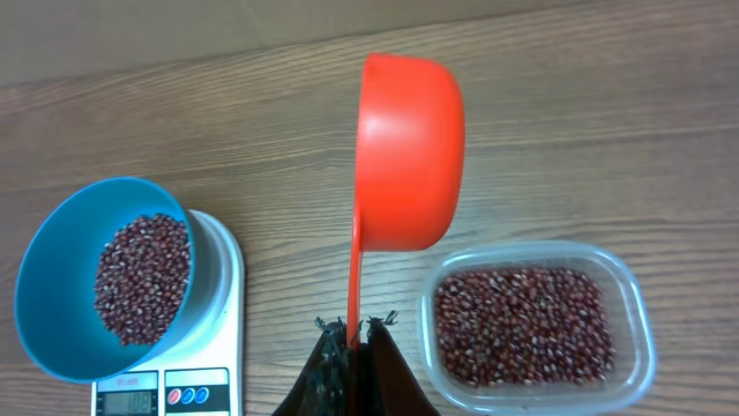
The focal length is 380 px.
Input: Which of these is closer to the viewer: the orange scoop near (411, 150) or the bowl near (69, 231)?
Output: the orange scoop
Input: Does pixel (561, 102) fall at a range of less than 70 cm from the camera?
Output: yes
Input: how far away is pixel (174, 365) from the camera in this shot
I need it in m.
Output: approx. 0.356 m
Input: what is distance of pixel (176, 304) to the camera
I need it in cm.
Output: approx. 34.6 cm
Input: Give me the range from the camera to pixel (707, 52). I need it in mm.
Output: approx. 376 mm
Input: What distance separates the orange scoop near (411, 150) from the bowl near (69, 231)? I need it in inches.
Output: approx. 15.2 in
